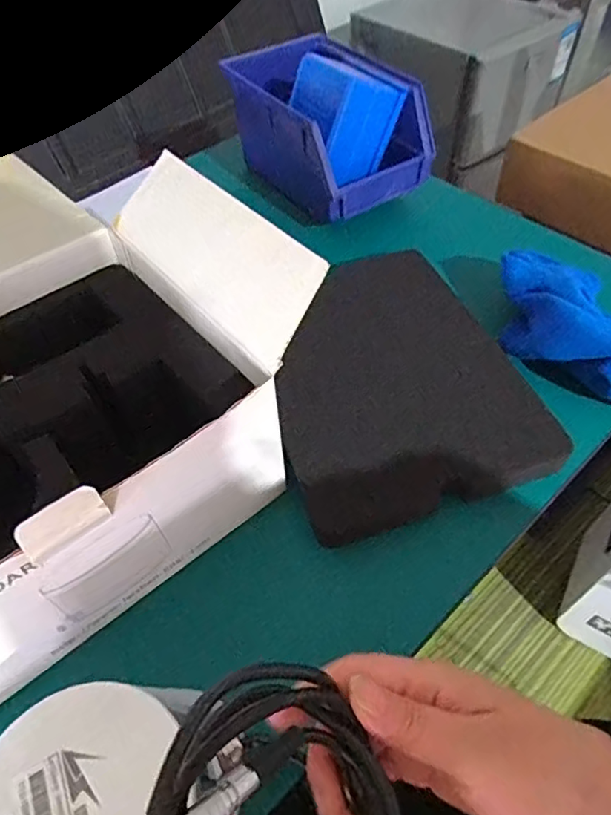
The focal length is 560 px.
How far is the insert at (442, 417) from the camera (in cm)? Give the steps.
Edge pixels: (304, 509), (559, 422)
Actual span ≈ 22.2 cm
Apparent span = √((559 − 304)² + (509 − 422)²) = 269 px
Depth = focal length × actual span / apparent span = 560 × 22.2 / 269 = 46.2 cm
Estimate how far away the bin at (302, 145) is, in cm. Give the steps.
Edge pixels: (242, 151), (427, 102)
Actual span ≈ 21.1 cm
Apparent span = √((427 − 242)² + (151 − 102)²) = 191 px
Depth = focal length × actual span / apparent span = 560 × 21.1 / 191 = 61.9 cm
